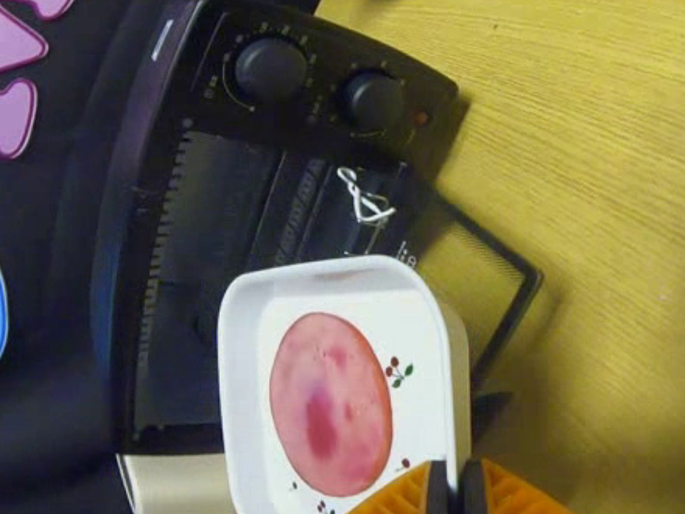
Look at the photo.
Is it the case that the surface at x=422, y=41 is closer to the camera than the toaster oven near x=231, y=211? Return JSON.
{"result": false}
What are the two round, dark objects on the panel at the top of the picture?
Control knobs
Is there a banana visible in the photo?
No
How far is the surface at x=561, y=70 from where the picture was taken, in centimetres? Return JSON.
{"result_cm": 26.9}
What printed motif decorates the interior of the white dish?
Red cherries with green leaves
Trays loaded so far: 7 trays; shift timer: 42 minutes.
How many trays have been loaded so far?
So far, 7 trays have been loaded.
